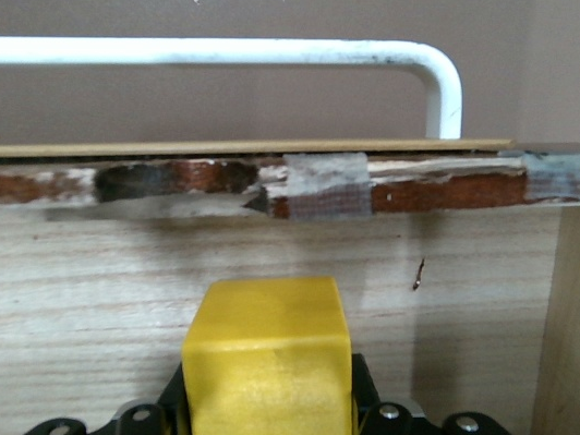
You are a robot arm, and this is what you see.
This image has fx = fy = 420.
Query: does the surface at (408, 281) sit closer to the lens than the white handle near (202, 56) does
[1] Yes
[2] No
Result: 2
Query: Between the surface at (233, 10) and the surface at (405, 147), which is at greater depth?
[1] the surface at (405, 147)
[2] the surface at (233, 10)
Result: 2
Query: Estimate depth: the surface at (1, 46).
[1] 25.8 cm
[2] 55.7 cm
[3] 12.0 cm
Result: 3
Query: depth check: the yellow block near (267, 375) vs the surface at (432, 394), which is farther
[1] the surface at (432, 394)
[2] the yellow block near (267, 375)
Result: 1
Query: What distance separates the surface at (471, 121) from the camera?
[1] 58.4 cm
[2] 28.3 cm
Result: 2
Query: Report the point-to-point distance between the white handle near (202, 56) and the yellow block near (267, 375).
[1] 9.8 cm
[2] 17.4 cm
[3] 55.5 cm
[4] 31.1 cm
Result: 1
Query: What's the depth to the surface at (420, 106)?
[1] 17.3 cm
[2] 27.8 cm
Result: 2
